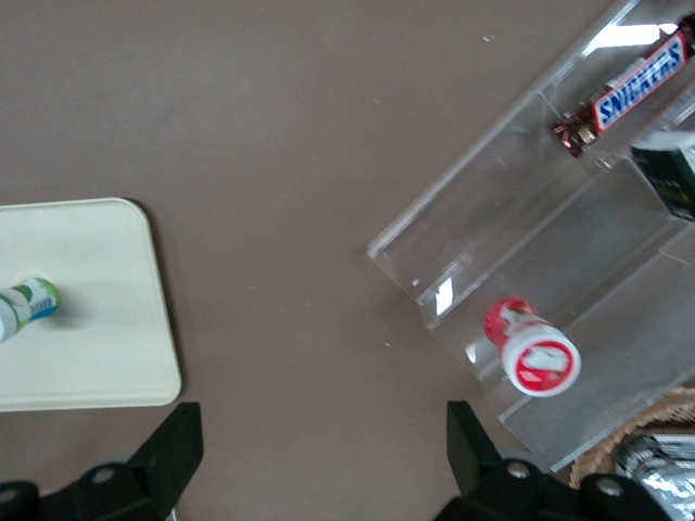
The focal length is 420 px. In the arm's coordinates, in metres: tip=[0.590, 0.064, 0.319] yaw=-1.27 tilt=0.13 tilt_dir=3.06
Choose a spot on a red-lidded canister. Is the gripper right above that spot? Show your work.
Red-lidded canister: pixel (536, 354)
Where the gripper would land: (359, 235)
Gap right in the image ≈ 0.140 m
Gap up in the image ≈ -0.060 m
Image right, in the arm's axes = (cos(yaw), sin(yaw)) = (cos(-1.27), sin(-1.27)) = (0.296, -0.955)
Image up, in the arm's axes = (-sin(yaw), cos(yaw)) = (0.955, 0.296)
Move = gap right · image right + gap up · image up = 0.140 · (0.296, -0.955) + (-0.060) · (0.955, 0.296) = (-0.016, -0.151) m
New position = tip + move = (0.590, 0.064) + (-0.016, -0.151) = (0.574, -0.087) m
Distance to move = √((-0.016)² + (-0.151)²) = 0.152 m
Lined up (within 0.02 m)? 0.152 ≥ 0.02, so no
